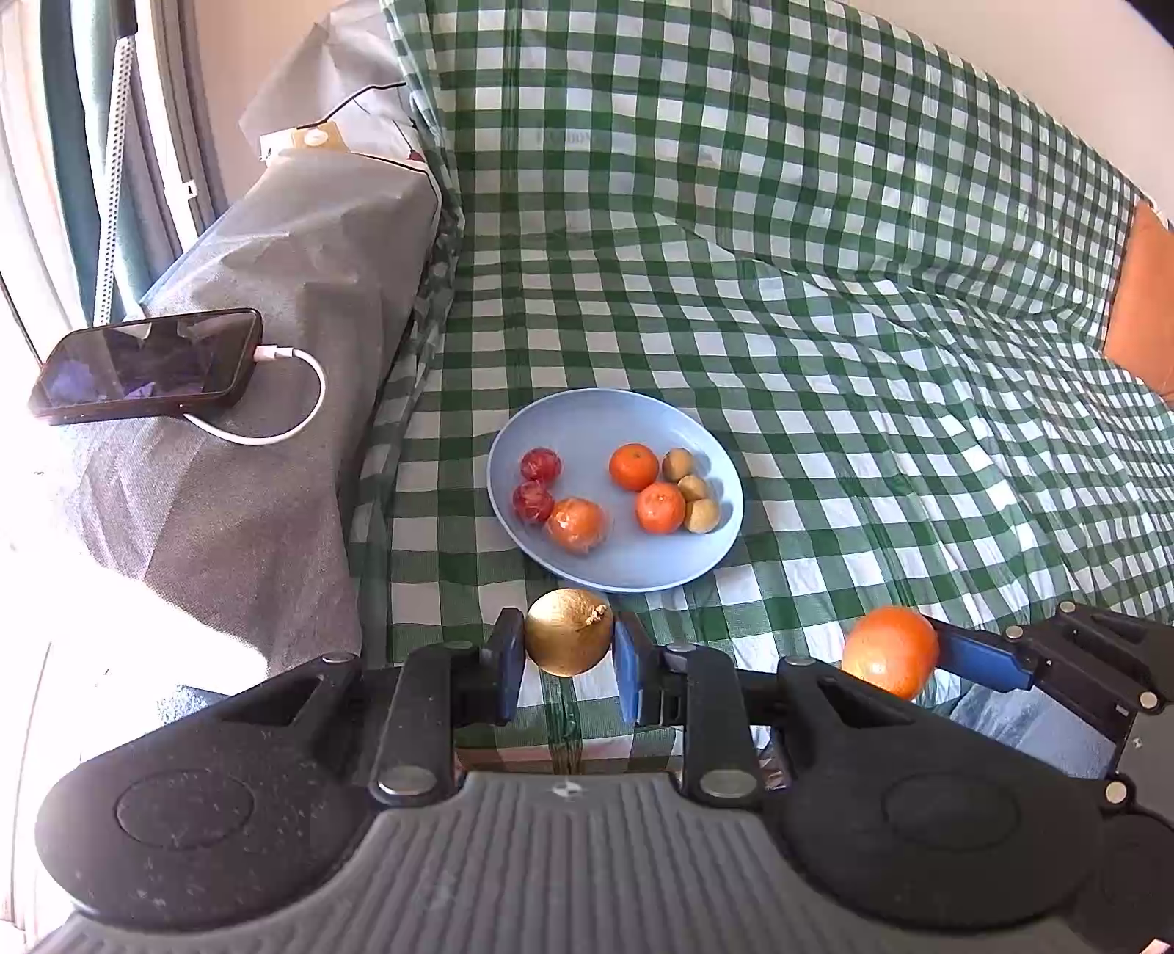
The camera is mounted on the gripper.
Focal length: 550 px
What's the actual width across the blue plate?
a: 54 mm
b: 194 mm
c: 102 mm
d: 29 mm
b
Now find how far the black phone near (x=165, y=365) is from the blue plate near (x=585, y=425).
a: 325 mm
b: 204 mm
a
Which object lies further away from the lens, the black phone or the small round golden-brown fruit near (x=569, y=624)?
a: the small round golden-brown fruit
b: the black phone
b
The green checked cloth near (x=784, y=223) from the small round golden-brown fruit near (x=569, y=624), distance?
a: 745 mm
b: 362 mm
c: 1069 mm
d: 519 mm
a
Seen from the camera, which is farther off, the green checked cloth or the blue plate?
a: the blue plate
b: the green checked cloth
b
